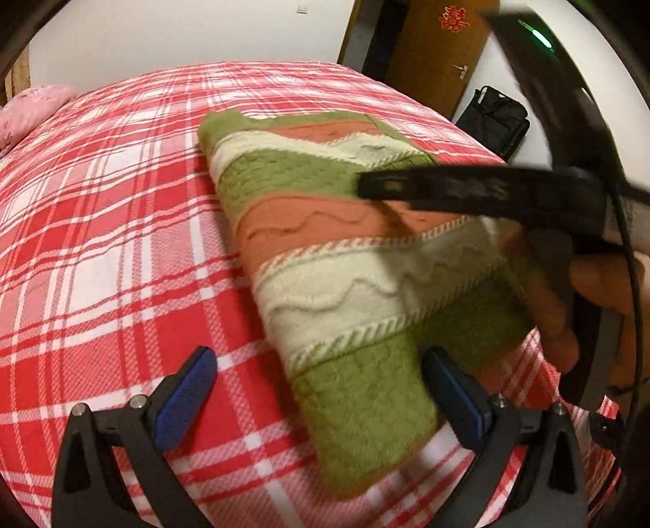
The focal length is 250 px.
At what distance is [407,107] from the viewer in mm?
529

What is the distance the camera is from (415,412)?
0.273ft

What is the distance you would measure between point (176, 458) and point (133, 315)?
0.080m

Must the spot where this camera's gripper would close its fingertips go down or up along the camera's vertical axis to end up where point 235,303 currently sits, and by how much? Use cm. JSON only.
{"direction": "up", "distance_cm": 2.0}

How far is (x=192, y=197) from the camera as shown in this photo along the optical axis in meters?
0.171

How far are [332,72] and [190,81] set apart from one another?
0.528m

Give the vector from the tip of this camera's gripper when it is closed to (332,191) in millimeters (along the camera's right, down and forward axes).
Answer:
(9, -84, 6)

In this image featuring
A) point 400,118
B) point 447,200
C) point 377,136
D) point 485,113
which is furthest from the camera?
point 485,113

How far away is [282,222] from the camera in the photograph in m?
0.107

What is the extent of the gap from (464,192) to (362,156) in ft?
0.431

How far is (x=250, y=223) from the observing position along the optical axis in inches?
4.27

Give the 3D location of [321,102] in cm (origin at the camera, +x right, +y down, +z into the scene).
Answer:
(0.6, -30.0, 35.2)

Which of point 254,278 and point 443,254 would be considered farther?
point 443,254

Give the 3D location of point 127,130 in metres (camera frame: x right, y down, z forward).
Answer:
(-0.266, -0.204, 0.225)

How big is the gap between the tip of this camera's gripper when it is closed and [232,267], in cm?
6.6

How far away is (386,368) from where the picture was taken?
0.290 feet

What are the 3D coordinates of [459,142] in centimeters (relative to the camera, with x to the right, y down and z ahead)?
(32.5, -30.8, 44.1)

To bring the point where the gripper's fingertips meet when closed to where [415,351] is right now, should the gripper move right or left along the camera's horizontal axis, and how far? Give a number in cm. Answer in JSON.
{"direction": "right", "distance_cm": 4.4}

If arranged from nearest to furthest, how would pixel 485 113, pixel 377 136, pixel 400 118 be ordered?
pixel 377 136
pixel 400 118
pixel 485 113

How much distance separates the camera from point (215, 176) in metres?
0.150

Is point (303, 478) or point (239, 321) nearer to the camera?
point (303, 478)

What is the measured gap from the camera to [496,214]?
0.069m

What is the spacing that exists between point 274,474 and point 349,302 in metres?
0.085

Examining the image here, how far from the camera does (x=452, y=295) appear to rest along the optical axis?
121 mm

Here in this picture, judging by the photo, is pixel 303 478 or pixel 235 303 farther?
pixel 235 303

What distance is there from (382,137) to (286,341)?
0.210 metres

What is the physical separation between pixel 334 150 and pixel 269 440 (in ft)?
0.661
